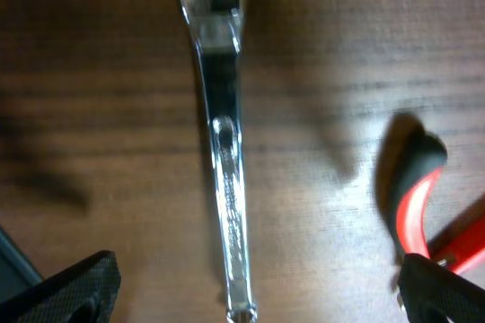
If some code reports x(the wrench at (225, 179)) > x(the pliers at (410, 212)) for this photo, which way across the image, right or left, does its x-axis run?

left

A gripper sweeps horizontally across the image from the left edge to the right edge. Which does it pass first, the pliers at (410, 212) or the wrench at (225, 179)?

the wrench

